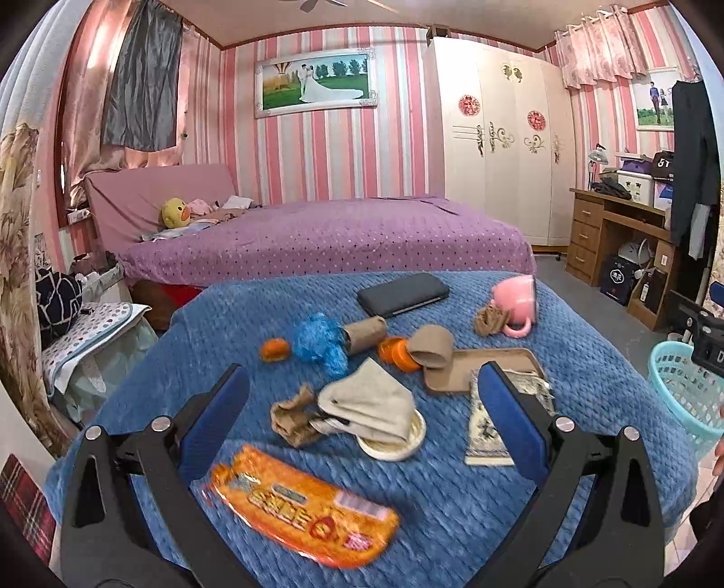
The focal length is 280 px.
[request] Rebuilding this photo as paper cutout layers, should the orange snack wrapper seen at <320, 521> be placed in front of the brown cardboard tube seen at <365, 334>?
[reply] yes
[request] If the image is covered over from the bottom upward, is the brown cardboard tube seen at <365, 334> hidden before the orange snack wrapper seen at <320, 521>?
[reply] no
